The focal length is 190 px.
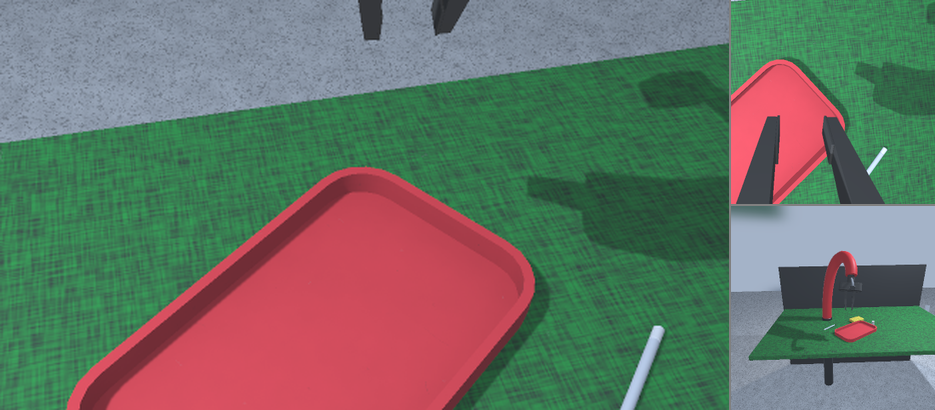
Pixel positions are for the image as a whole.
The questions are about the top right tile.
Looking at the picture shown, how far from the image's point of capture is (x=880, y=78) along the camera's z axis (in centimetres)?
37.2

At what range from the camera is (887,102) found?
0.381m

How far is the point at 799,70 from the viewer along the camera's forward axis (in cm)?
30.4

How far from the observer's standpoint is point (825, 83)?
1.126ft

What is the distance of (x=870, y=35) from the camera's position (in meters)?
0.357

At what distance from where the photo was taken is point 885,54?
14.55 inches

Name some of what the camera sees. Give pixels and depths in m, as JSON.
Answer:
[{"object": "tray", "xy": [731, 144], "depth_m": 0.306}]

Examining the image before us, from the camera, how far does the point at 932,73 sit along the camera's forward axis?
0.400 metres
